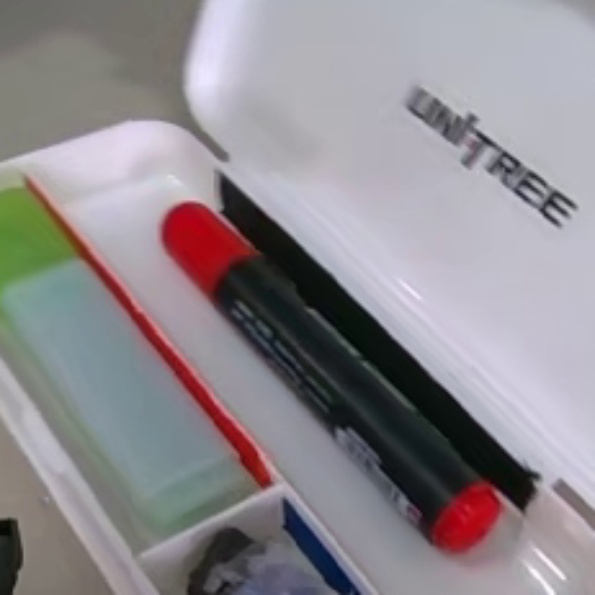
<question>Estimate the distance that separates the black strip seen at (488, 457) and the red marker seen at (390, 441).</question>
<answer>About 2.2 cm apart.</answer>
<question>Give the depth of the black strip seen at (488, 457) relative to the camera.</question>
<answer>About 22.5 cm from the camera.</answer>
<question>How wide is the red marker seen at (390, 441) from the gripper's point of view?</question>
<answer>About 1.6 cm across.</answer>
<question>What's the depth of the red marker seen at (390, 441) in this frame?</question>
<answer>I'd estimate 22.5 cm.</answer>
